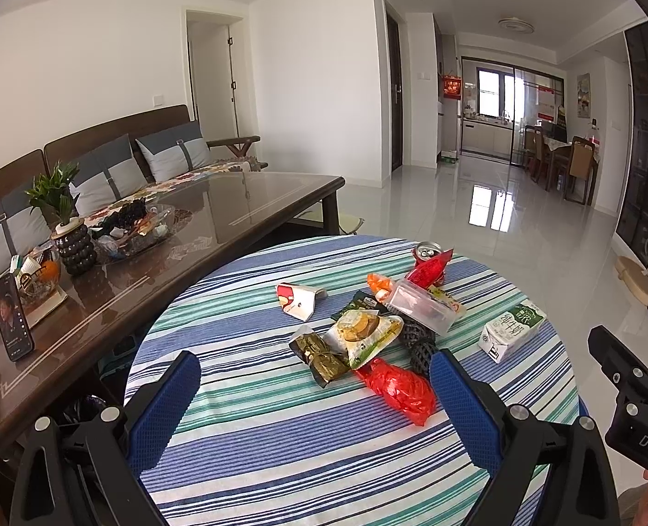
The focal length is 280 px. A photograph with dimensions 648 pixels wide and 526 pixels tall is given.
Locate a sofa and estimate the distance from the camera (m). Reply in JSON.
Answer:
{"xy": [99, 171], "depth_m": 1.335}

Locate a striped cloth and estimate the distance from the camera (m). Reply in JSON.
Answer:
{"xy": [270, 429], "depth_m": 0.263}

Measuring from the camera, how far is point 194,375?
0.098 meters

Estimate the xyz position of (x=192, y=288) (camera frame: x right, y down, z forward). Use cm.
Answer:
(-25.2, 4.6, 50.2)

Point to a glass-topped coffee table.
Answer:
(177,240)

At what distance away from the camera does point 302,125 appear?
2693 mm

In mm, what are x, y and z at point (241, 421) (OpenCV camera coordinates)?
(-91, 176, 269)

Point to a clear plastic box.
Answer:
(424,307)

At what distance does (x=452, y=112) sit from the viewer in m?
3.814

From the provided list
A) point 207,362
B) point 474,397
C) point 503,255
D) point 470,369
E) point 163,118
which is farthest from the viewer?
point 163,118

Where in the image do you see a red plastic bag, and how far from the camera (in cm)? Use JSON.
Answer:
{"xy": [400, 390], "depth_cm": 25.7}

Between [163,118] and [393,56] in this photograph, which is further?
[393,56]

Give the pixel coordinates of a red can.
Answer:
(426, 252)

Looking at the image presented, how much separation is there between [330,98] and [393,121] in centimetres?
107.2

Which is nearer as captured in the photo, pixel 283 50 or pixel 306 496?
pixel 306 496

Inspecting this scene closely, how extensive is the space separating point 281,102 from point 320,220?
2.146 metres

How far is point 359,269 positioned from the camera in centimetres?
53.7

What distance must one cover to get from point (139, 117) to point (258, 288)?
2.085 m

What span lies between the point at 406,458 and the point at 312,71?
2980 mm

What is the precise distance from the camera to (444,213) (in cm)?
212.6

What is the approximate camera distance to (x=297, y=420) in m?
0.273

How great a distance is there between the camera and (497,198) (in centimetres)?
257.9

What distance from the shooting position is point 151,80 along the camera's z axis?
64.94 inches
